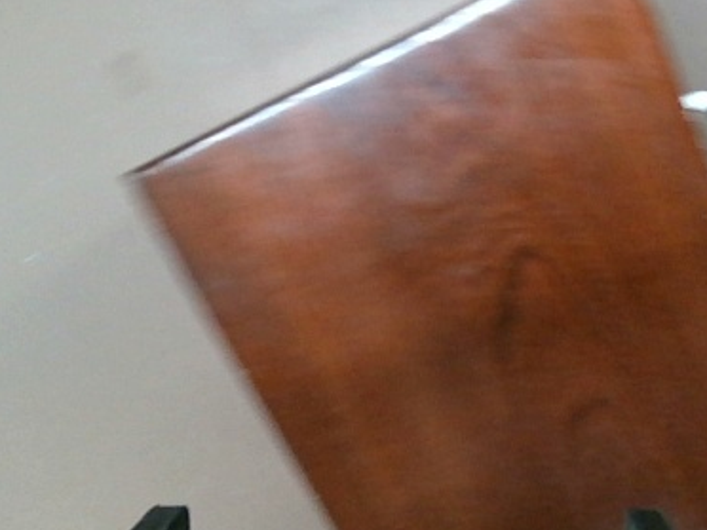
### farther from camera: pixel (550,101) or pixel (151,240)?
Pixel (151,240)

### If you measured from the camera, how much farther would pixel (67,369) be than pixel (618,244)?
About 29.3 centimeters

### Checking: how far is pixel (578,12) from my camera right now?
About 31.9 centimeters

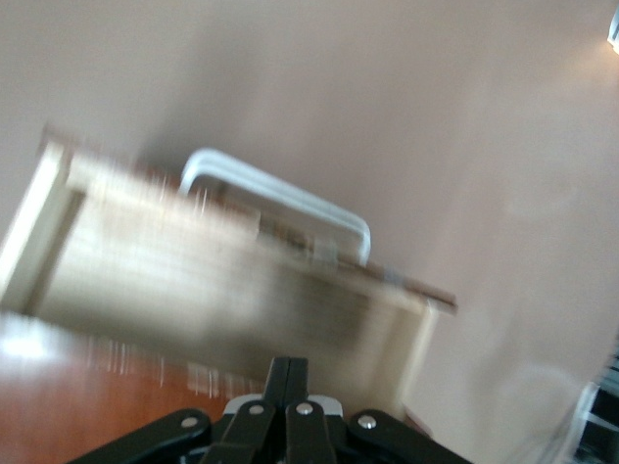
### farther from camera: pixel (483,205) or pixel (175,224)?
Pixel (483,205)

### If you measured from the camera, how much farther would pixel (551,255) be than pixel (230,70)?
About 15.8 centimeters

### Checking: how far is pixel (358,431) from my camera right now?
About 10.4 centimeters

